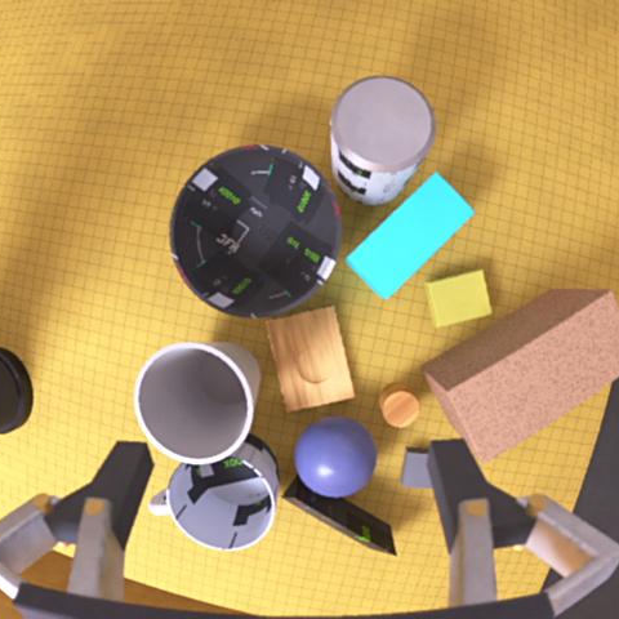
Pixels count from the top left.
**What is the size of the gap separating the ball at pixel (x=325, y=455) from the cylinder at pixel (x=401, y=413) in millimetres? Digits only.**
18

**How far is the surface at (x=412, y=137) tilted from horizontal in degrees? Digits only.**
0

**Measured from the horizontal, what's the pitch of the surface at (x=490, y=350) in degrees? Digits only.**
90

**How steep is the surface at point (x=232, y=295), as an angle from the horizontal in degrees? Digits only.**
64

